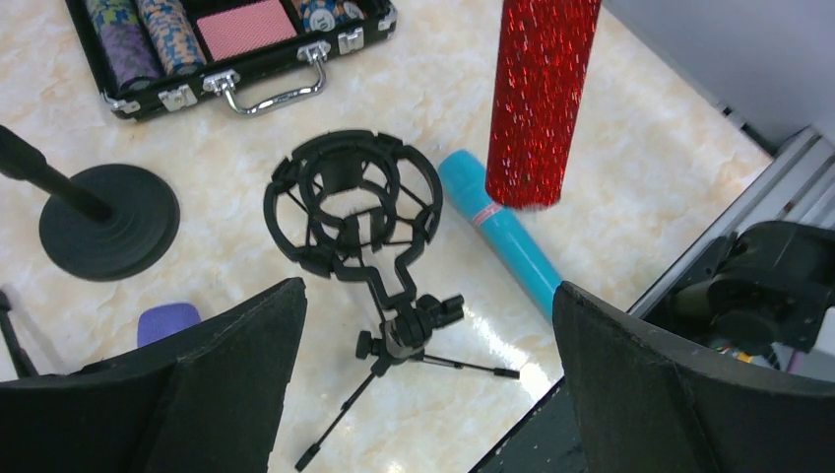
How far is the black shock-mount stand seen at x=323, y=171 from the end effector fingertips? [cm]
11.8

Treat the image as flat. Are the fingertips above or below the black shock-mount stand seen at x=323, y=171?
below

